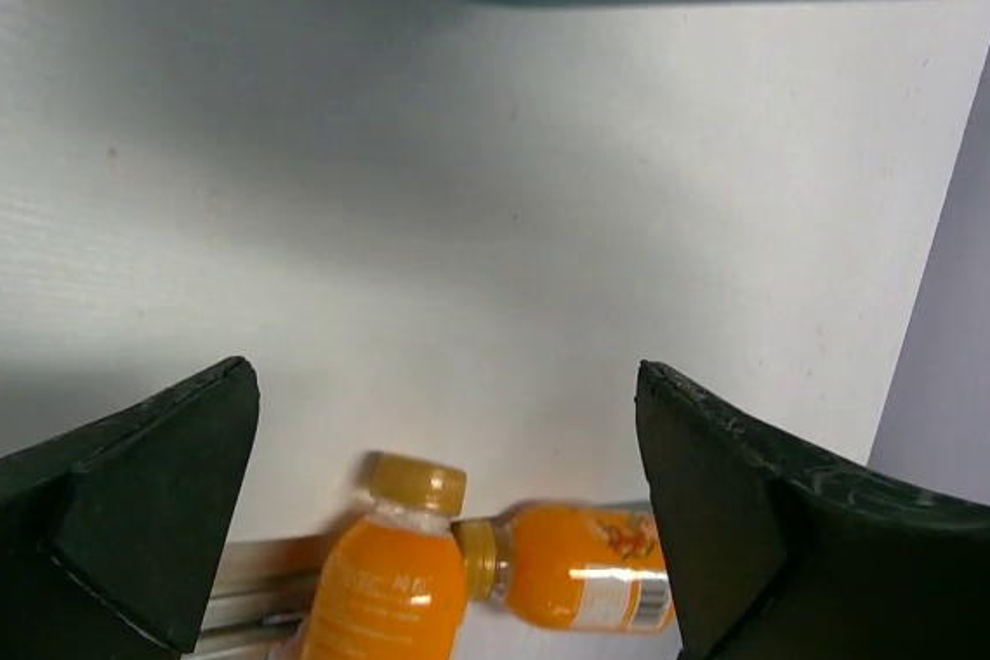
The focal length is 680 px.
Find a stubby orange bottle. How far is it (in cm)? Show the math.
Pixel: (389, 596)
Edge pixels: (322, 574), (463, 610)
Span in pixels = sqrt((463 - 322)**2 + (610 - 574)**2) = 146 px
True span ~ 5.9 cm
Depth = focal length * true span / span in pixels = 680 * 5.9 / 146 = 27.5 cm
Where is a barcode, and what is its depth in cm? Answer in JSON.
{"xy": [652, 605], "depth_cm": 34.6}
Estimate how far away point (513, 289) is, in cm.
33.7
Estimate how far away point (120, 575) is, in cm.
9.3
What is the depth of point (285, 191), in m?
0.251
